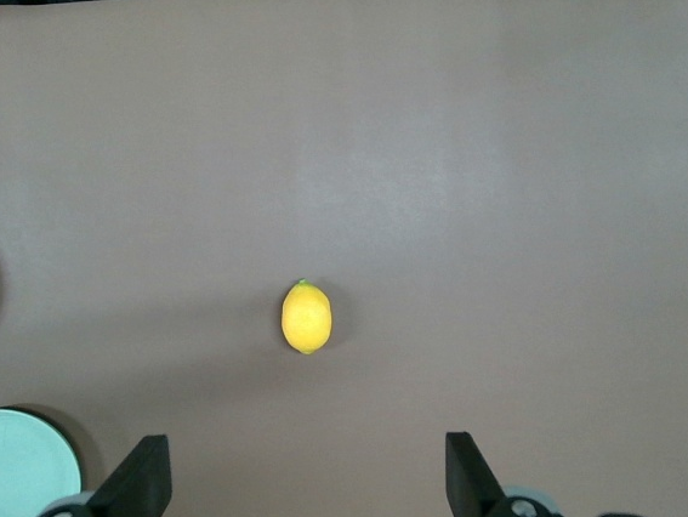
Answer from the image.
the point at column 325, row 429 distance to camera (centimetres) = 63
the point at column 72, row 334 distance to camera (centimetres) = 60
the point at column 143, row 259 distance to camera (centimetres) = 60
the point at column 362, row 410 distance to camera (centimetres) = 63
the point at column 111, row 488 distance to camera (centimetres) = 11
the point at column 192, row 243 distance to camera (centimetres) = 60
